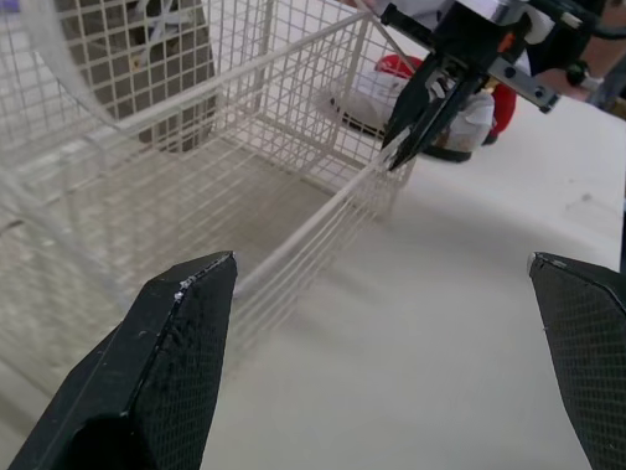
Query: Check whether the distance from the camera to pixel column 480, row 222 is below 70 cm. Format: JSON
Result: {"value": true}
Query: Determine whether pixel column 181, row 458 is positioned at a distance of less than 2.9 cm from the camera. Format: JSON
Result: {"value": false}
Query: Please report the distance between the lens and pixel column 542, row 3. Measure in cm. Format: JSON
Result: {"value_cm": 22.6}
Query: Which lies at the greater depth: pixel column 153, row 324 or pixel column 3, row 311? Format: JSON
Result: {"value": "pixel column 3, row 311"}
Query: Of pixel column 331, row 334 and pixel column 9, row 366, which one is farther from the camera? Format: JSON
Result: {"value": "pixel column 331, row 334"}
Query: Quick check: how far is pixel column 480, row 222 from pixel column 3, row 311? Measure in cm. Format: JSON
Result: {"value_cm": 34.6}
Query: Roughly how far is pixel column 9, row 366 from pixel column 153, row 324 in the actual scene? Measure in cm. Format: JSON
Result: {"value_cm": 22.9}
